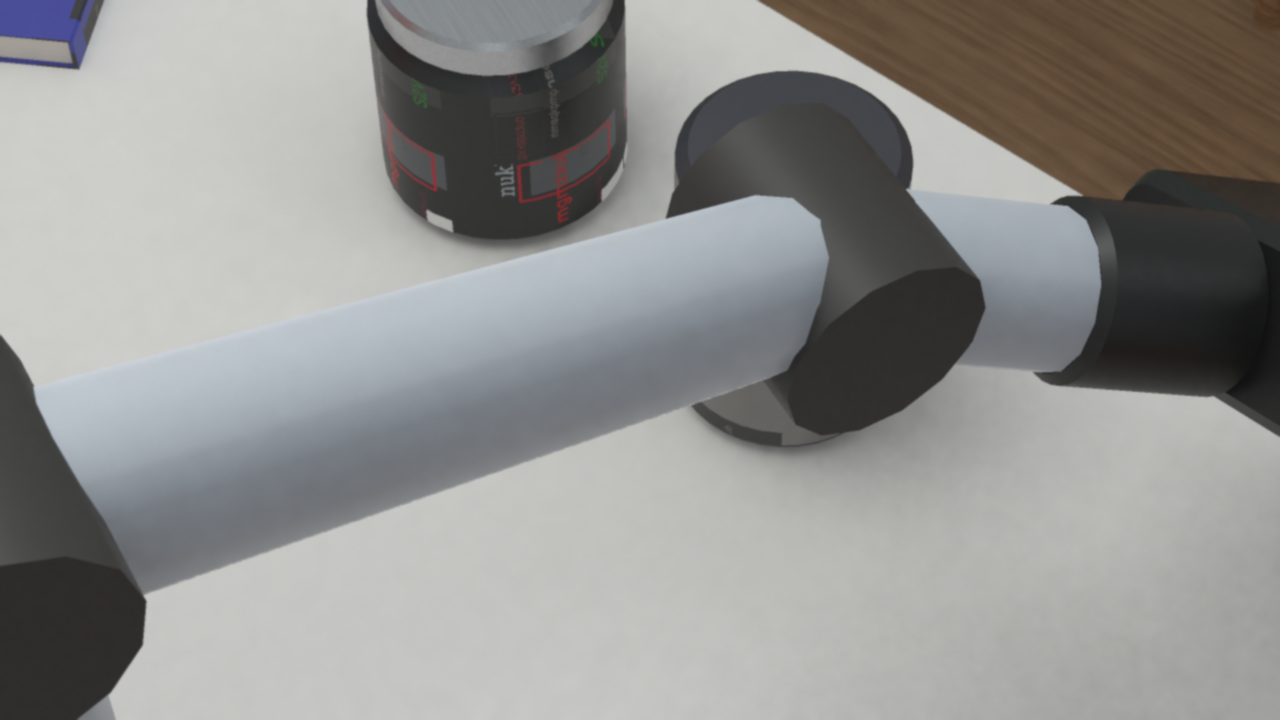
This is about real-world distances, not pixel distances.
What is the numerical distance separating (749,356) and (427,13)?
0.940 ft

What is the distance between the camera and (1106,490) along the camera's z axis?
0.895 metres

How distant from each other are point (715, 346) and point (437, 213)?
33.3cm

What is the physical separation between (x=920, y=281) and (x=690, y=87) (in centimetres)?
35.3

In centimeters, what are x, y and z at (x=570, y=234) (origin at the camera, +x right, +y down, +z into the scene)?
(-2.5, -4.4, 96.4)

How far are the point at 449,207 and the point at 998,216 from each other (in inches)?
11.40

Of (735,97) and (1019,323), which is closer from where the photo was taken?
(1019,323)

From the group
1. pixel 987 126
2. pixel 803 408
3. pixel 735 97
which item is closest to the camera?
pixel 803 408

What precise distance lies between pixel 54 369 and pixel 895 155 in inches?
11.81

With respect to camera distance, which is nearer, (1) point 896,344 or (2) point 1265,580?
(1) point 896,344

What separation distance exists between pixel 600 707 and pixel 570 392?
0.876 feet

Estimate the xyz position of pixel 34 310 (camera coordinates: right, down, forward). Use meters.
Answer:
(-0.210, -0.017, 0.944)

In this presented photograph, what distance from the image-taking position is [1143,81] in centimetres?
202.4

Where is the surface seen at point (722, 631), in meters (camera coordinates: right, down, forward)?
(0.026, 0.086, 0.863)

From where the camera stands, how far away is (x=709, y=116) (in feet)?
2.786

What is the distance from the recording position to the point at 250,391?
53.5 centimetres

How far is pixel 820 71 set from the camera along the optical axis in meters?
1.012

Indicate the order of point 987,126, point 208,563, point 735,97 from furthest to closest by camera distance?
1. point 987,126
2. point 735,97
3. point 208,563

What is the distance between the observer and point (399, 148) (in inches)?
37.11

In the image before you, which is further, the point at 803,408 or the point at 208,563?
the point at 803,408

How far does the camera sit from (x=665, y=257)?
633 millimetres

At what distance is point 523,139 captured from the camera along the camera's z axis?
0.916 metres

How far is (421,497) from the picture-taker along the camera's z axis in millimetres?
583
